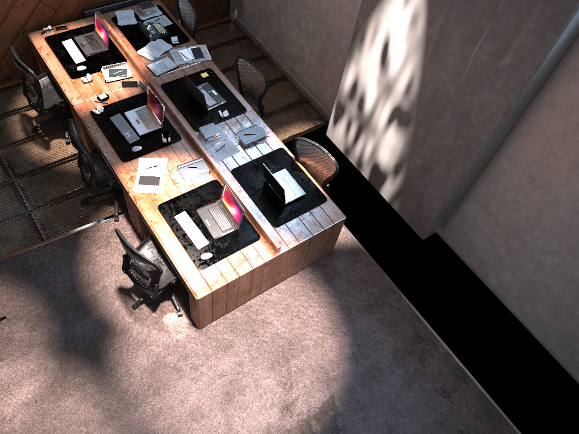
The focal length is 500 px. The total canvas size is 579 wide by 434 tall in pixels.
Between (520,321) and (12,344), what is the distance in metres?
5.26

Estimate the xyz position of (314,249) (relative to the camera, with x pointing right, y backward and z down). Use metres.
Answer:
(0.27, -5.30, 0.34)

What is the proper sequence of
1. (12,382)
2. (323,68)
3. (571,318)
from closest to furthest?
(12,382), (571,318), (323,68)

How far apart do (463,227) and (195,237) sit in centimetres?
302

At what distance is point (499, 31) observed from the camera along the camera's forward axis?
3925mm

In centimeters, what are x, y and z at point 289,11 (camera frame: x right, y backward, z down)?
(0, -667, -273)

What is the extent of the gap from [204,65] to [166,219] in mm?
2299

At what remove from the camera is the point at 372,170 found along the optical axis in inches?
240

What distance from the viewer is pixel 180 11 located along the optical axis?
657cm

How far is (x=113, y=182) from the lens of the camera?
5.28 metres

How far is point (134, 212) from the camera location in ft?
17.2

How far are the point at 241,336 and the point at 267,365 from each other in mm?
395

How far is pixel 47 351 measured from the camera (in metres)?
4.74

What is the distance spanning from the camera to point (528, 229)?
4.94 m

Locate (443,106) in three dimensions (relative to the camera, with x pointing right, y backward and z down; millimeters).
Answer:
(1449, -4733, -1043)

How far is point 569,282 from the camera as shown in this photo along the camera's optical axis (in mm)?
4810

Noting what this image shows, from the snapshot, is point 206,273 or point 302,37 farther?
point 302,37

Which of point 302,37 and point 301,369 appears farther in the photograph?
point 302,37

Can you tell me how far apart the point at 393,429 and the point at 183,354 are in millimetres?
2130

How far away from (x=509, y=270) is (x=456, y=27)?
2.64 m

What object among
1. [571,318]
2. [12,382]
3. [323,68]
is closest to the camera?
[12,382]

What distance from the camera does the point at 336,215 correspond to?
203 inches
